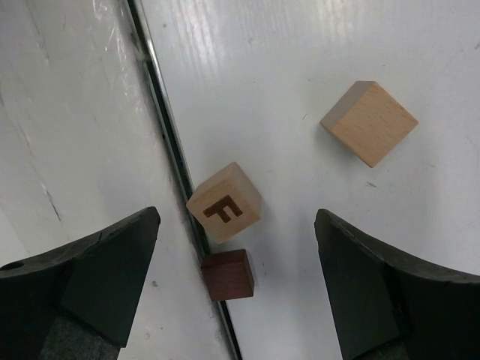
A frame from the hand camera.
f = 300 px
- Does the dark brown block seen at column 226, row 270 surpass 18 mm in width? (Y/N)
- Y.
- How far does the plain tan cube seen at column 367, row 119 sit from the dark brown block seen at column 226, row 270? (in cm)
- Straight line: 12.5 cm.
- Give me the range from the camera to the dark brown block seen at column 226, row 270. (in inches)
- Its depth is about 7.6 in.
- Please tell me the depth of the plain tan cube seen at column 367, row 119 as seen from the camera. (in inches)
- Maybe 5.4 in.
